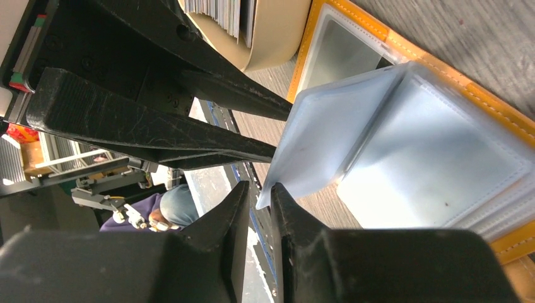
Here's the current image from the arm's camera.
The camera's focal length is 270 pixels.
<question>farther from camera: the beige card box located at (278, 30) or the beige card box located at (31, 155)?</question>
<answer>The beige card box located at (31, 155)</answer>
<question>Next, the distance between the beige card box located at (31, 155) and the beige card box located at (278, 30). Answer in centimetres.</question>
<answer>Approximately 388.9 centimeters</answer>
